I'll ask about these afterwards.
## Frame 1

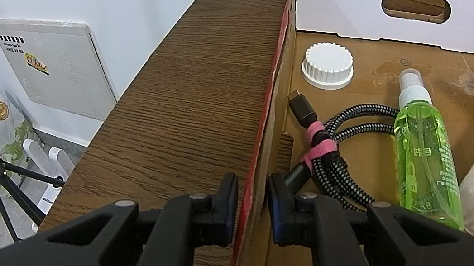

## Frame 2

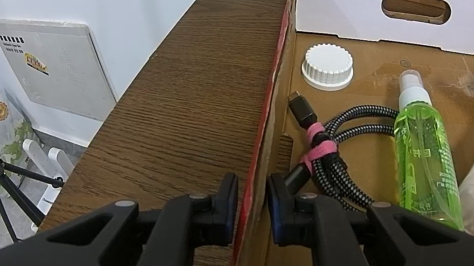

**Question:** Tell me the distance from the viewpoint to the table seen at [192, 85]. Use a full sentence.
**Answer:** The distance from the camera to the table seen at [192, 85] is 0.264 m.

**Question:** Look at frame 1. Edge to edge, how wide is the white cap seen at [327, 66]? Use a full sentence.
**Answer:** To fit around the white cap seen at [327, 66], the fingers should spread 0.039 m.

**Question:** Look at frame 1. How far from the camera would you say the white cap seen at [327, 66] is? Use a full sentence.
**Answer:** Measured from the camera, the white cap seen at [327, 66] is 0.245 m away.

